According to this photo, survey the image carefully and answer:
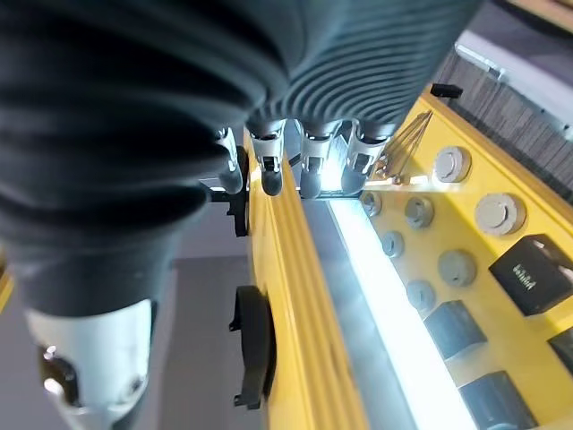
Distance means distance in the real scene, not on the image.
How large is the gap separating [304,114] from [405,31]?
0.113 feet

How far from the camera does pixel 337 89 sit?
0.263ft

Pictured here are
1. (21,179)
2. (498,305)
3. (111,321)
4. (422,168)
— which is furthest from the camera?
(422,168)

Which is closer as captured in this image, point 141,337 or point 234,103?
point 234,103

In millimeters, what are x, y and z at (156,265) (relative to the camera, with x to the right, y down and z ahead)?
(-35, 11, 85)

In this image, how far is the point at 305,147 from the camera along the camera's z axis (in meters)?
0.165

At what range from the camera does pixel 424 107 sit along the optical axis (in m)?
0.763

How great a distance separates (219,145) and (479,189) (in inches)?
27.64

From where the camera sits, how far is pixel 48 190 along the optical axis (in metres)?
0.062

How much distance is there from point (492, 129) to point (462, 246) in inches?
14.51

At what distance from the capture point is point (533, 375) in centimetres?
50.5

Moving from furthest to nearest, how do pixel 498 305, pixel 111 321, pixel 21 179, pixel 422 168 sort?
pixel 422 168 → pixel 498 305 → pixel 111 321 → pixel 21 179

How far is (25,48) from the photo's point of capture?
46 millimetres

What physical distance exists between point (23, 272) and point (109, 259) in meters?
0.022

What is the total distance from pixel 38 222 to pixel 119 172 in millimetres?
24

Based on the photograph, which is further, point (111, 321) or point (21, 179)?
point (111, 321)

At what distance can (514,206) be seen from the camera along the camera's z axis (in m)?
0.526

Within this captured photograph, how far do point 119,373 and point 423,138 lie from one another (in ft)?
2.853

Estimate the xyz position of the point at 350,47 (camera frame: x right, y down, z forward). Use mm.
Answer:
(18, -42, 66)

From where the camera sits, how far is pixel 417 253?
30.73 inches

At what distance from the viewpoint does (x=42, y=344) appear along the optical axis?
0.082 meters

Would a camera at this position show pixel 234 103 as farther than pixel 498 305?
No

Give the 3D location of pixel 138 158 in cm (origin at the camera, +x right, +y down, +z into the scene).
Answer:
(-3.0, -1.5, 6.2)
